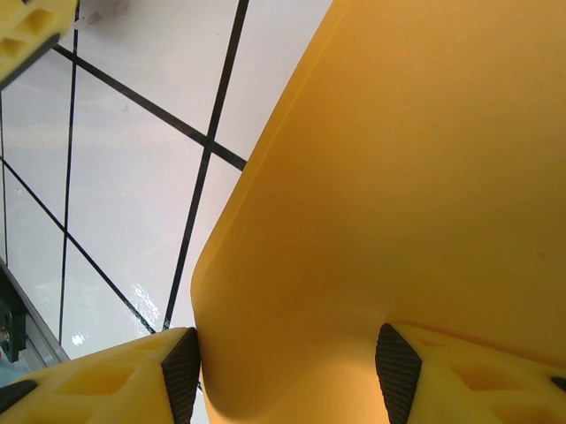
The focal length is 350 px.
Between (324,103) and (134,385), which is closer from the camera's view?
(134,385)

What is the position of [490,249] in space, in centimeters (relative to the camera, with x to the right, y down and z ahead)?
(4.4, 0.7, 7.3)

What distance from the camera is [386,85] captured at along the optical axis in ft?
0.26

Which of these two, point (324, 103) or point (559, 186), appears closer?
point (559, 186)

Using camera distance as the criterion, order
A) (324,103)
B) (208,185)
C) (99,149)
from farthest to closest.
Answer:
(99,149) > (208,185) > (324,103)

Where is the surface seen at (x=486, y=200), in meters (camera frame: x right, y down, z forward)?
(0.042, -0.003, 0.072)

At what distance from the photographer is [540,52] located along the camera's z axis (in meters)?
0.06

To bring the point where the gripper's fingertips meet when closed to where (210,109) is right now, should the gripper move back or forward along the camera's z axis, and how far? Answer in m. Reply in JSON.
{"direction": "forward", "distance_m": 0.024}

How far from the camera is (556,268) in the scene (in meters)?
0.07

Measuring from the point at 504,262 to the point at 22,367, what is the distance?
0.40 m

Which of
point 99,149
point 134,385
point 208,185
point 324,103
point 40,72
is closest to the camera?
point 134,385

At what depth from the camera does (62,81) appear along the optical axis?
176 mm

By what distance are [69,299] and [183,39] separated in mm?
187

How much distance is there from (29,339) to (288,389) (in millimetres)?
298

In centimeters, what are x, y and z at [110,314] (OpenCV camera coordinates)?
(-9.4, 5.5, 19.1)

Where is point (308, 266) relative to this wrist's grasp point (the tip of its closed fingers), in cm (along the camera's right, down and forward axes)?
(0.5, -2.1, 0.0)

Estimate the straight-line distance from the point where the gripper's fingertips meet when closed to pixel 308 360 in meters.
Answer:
0.009

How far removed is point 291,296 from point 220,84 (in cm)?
7.0

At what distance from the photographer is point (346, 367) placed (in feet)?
0.31

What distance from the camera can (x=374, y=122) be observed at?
0.08 meters

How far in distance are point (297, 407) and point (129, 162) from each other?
118 millimetres

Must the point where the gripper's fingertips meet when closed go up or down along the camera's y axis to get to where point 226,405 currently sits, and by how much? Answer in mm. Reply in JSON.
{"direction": "down", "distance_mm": 20}

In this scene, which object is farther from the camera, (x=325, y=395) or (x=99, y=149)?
(x=99, y=149)

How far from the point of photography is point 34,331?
0.28m

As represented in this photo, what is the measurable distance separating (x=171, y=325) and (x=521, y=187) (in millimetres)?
141

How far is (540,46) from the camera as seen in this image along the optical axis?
0.06 meters

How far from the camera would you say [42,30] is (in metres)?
0.10
